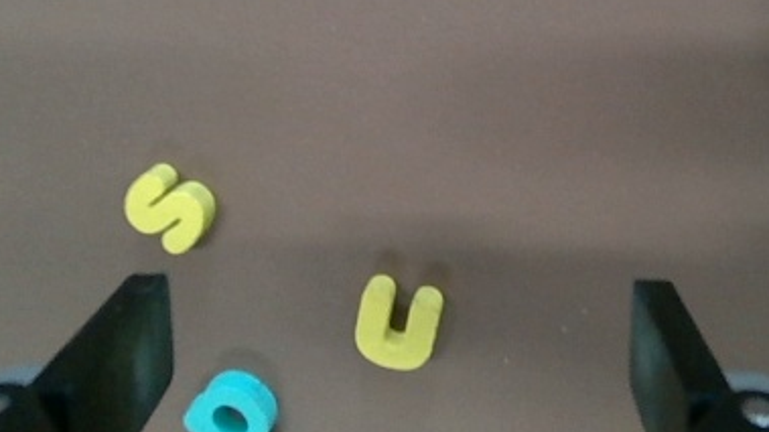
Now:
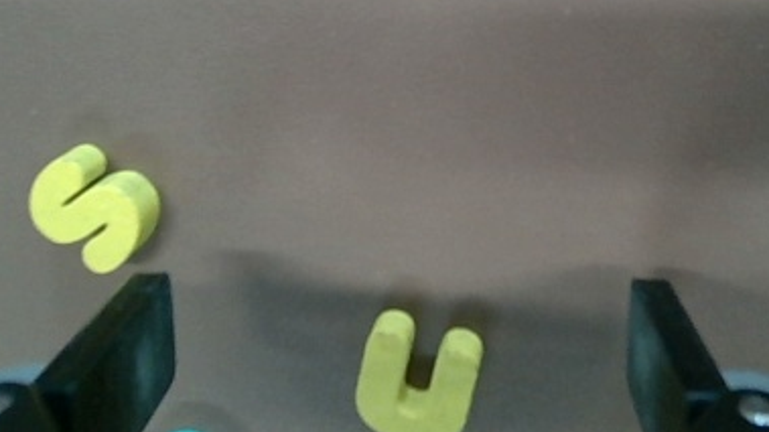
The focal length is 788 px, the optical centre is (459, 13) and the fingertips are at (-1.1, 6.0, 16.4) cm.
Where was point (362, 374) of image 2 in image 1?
[359, 319]
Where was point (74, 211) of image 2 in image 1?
[156, 211]
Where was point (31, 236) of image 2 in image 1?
[125, 229]
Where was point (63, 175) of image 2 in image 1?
[149, 185]
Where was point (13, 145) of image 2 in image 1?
[110, 164]
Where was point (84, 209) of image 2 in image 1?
[163, 209]
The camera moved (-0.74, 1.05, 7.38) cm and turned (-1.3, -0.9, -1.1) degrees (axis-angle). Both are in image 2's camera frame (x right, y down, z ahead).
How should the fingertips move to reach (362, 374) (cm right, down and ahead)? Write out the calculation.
In image 1: (359, 319)
Lens distortion: small
With the camera's turn undone = (359, 319) rotated by (1.3, 0.9, 1.1) degrees = (367, 296)
Disparity in y = 296 - 374 = -78 px
Pixels from centre = 296 - 13 = 283 px
Depth = (focal length × move down - pixels from centre × move ahead) / disparity = (788 × 1.05 - 283 × 7.38) / (-78) = (827.4 - 2088.54) / (-78) = -1261.14 / (-78) = 16.2 cm
Right of the camera = (x - centre x) × depth / focal length = (362 - 459) × 16.2 / 788 = -2.0 cm
Down from the camera = (y - centre y) × depth / focal length = (374 - 13) × 16.2 / 788 = 7.4 cm
From the fingertips = (right, down, depth) - fingertips = (-2.0, 7.4, 16.2) - (-1.1, 6.0, 16.4) = (-0.9, 1.4, -0.2) cm
Between the fingers? maybe
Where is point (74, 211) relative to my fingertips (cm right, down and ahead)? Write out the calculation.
In image 1: (156, 211)
Lens distortion: small
With the camera's turn undone = (156, 211) rotated by (1.3, 0.9, 1.1) degrees = (168, 185)
Disparity in x = 168 - 74 = 94 px
Pixels from centre = 168 - 459 = -291 px
Depth = (focal length × move right - pixels from centre × move ahead) / disparity = (788 × (-0.74) - (-291) × 7.38) / 94 = (-583.12 - (-2147.58)) / 94 = 1564.46 / 94 = 16.6 cm
Right of the camera = (x - centre x) × depth / focal length = (74 - 459) × 16.6 / 788 = -8.1 cm
Down from the camera = (y - centre y) × depth / focal length = (211 - 13) × 16.6 / 788 = 4.2 cm
From the fingertips = (right, down, depth) - fingertips = (-8.1, 4.2, 16.6) - (-1.1, 6.0, 16.4) = (-7.0, -1.8, 0.2) cm
Between the fingers? no
